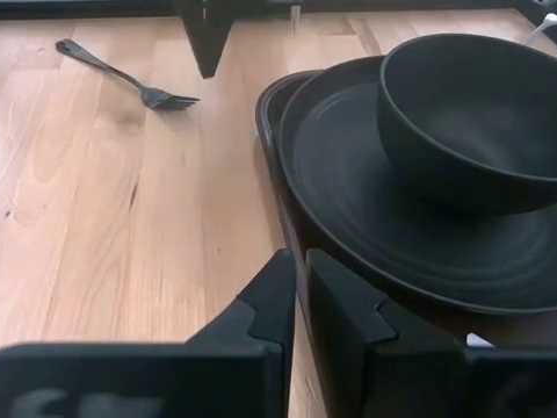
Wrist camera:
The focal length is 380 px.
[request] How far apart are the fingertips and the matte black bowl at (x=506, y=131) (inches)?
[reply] 9.8
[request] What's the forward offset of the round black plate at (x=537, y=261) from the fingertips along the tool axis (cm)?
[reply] 12.2
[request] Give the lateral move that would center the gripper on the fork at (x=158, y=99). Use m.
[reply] 0.115 to the left
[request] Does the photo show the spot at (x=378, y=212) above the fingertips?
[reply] yes
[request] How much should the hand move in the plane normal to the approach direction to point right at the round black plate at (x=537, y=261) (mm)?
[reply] 166 to the right, 63 down
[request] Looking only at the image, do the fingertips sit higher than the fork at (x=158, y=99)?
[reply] no
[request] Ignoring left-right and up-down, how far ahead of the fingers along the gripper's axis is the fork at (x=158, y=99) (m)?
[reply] 0.273
